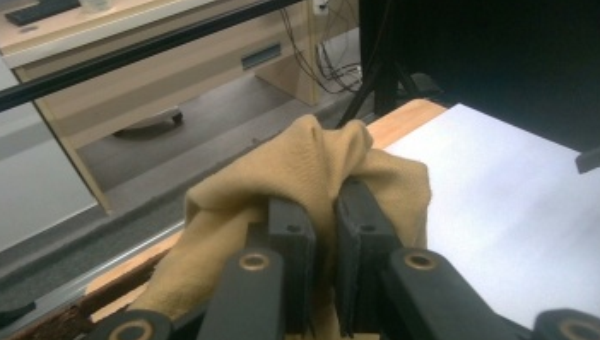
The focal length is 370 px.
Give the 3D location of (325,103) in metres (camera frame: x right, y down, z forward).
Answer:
(0.137, -0.367, 2.073)

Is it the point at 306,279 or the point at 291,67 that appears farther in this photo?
the point at 291,67

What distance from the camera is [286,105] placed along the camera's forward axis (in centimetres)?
210.4

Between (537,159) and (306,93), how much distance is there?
4.917 ft

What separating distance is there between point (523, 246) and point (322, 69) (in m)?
1.574

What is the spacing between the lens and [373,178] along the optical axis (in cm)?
11.6

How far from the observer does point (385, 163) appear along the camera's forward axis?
0.384 ft

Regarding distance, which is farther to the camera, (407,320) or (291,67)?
(291,67)

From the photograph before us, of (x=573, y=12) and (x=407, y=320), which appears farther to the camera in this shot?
(x=573, y=12)

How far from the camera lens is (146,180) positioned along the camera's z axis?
169.7 cm

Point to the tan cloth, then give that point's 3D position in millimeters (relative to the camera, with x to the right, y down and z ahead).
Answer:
[298, 173], at (-1, 1, 96)

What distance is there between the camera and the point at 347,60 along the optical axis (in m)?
2.060

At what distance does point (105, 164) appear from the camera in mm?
1816

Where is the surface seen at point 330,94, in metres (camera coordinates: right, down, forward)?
(0.169, -0.423, 2.122)

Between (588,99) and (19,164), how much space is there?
6.451 feet

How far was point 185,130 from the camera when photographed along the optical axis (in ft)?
6.542

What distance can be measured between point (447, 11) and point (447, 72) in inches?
10.61

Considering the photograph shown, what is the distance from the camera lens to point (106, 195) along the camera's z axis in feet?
5.358
